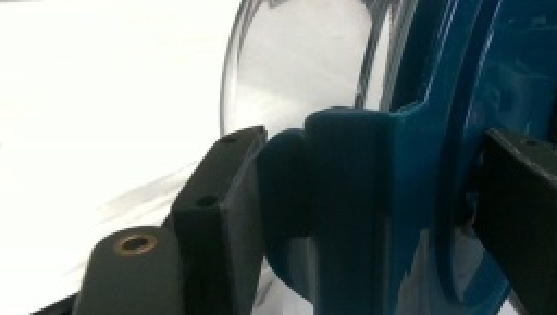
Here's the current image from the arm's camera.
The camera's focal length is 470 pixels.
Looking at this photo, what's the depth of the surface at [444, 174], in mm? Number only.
98
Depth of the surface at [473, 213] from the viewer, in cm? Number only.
11.2
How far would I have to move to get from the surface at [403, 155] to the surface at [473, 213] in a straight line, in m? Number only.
0.037
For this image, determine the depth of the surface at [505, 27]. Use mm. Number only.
110
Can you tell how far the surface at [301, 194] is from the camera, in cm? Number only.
10.4
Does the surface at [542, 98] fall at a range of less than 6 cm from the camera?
No
